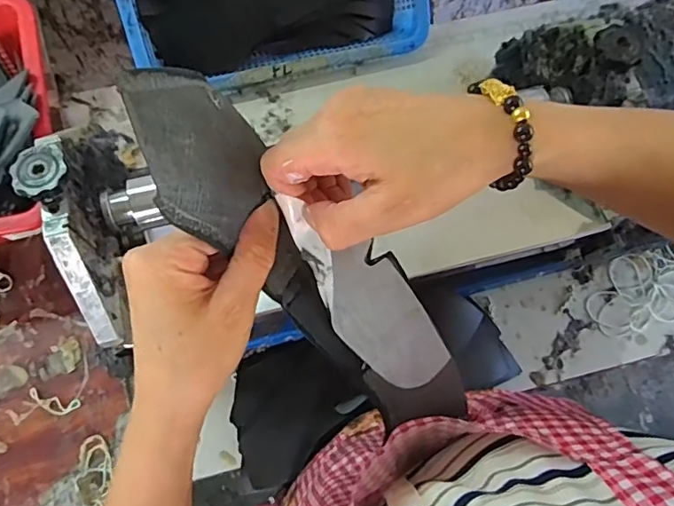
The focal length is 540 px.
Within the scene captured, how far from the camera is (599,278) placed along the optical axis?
2.224 feet

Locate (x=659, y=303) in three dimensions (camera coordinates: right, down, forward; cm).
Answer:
(39.3, 6.1, 66.3)

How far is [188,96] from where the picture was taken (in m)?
0.25

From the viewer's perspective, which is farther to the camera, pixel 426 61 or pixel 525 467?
pixel 426 61

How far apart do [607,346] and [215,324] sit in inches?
21.72

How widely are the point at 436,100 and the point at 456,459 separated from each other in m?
0.20

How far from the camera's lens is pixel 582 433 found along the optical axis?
0.962ft

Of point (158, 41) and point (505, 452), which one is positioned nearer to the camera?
point (505, 452)

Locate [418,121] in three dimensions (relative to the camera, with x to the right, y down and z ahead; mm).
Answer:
(36, -59, 243)

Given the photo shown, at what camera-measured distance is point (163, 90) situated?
0.23 meters

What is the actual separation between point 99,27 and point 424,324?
2.800 ft

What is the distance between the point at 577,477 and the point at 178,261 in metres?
0.22

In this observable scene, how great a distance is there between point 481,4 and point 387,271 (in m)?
1.00

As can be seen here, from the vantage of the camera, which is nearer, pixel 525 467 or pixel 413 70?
pixel 525 467

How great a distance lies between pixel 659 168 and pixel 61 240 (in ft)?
1.32

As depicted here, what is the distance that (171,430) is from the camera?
259 mm

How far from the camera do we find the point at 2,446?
0.58 meters

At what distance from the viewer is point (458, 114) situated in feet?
0.81

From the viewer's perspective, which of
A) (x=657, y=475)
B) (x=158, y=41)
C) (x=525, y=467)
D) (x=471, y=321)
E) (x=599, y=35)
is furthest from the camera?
(x=158, y=41)

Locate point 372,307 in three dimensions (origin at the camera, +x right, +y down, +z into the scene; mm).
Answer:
(21, 32, 316)

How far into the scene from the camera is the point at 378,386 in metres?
0.31

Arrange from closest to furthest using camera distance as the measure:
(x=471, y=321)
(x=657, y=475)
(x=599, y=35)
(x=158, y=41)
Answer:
(x=657, y=475)
(x=599, y=35)
(x=471, y=321)
(x=158, y=41)

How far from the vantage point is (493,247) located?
0.52 m
